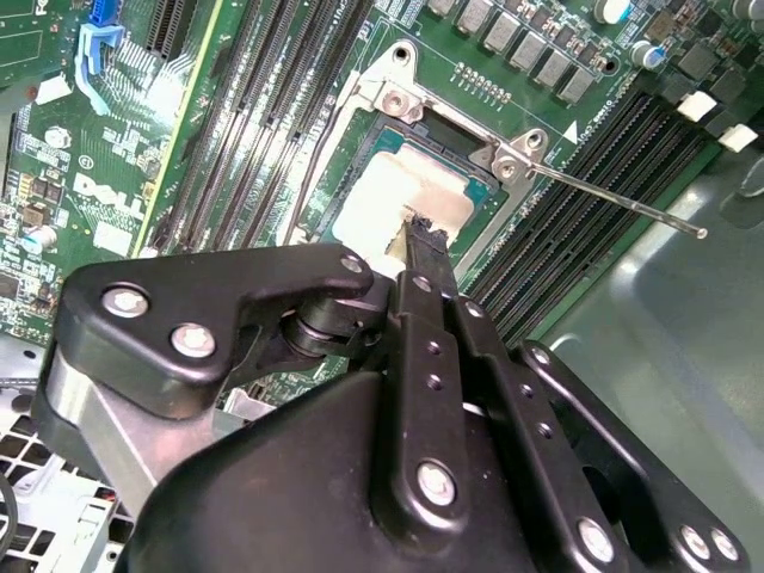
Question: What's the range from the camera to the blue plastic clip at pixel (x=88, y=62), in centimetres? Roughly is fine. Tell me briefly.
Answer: 14 cm or so.

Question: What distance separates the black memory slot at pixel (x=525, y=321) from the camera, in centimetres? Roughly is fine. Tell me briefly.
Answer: 21 cm or so.

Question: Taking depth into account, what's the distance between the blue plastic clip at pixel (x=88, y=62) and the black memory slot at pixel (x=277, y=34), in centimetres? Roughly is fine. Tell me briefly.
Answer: Around 6 cm, point to point.

